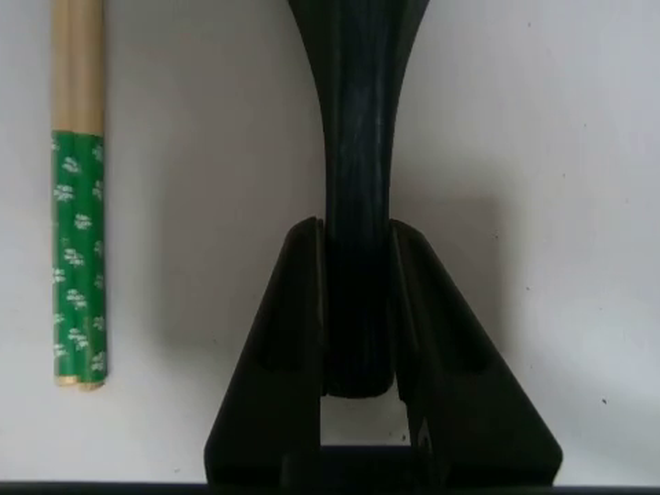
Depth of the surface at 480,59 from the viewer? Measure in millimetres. Approximately 131 millimetres.
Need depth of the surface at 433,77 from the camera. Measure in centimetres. Approximately 13.2 centimetres.
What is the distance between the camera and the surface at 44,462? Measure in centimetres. Approximately 14.3 centimetres.
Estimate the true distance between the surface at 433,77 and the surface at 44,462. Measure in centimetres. Approximately 17.2 centimetres.
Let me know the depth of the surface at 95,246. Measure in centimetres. Approximately 13.3 centimetres.
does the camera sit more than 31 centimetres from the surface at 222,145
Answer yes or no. No.
